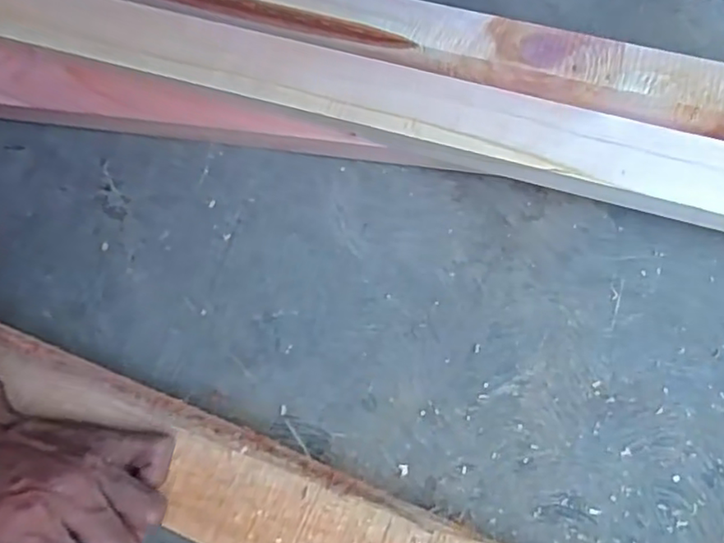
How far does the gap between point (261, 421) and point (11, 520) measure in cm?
14.1

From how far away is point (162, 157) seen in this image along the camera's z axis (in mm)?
529

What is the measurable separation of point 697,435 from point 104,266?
0.447 m

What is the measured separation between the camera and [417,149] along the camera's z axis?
1.468 ft

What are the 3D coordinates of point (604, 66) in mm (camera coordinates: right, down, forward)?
(184, -156, 422)

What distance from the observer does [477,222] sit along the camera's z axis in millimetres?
468

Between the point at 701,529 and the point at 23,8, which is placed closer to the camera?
the point at 701,529

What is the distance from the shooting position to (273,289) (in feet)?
1.588

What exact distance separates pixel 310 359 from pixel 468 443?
12.6 centimetres

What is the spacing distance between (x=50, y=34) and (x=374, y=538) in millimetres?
429

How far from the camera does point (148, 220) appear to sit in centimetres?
51.5

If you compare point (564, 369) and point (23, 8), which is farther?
point (23, 8)

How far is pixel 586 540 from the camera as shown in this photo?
1.306ft

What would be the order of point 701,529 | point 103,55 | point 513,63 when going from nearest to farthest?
point 701,529 < point 513,63 < point 103,55

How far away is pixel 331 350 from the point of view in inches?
18.22

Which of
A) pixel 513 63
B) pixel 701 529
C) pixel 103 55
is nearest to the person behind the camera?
pixel 701 529

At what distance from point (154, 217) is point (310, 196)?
4.67 inches

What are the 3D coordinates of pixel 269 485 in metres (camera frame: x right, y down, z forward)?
(-0.050, 0.127, 0.412)

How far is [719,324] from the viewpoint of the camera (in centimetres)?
40.7

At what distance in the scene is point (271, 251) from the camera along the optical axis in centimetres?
49.4

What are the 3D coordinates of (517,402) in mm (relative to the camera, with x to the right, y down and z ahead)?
(111, 90, 427)

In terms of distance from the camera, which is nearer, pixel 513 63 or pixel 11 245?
pixel 513 63

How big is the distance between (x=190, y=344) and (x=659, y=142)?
365 mm
